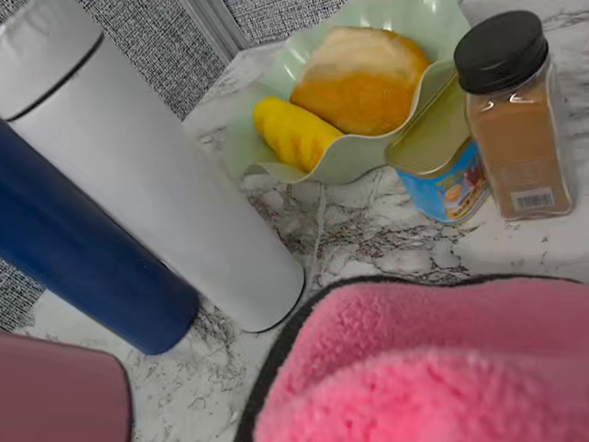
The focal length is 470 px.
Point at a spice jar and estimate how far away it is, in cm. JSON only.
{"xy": [501, 54], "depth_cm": 21.9}
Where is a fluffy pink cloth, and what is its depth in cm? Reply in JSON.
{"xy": [473, 433], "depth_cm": 5.8}
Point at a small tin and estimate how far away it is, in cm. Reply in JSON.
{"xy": [436, 156], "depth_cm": 28.8}
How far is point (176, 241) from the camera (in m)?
0.287
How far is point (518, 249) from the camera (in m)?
0.284
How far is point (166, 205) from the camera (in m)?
0.271
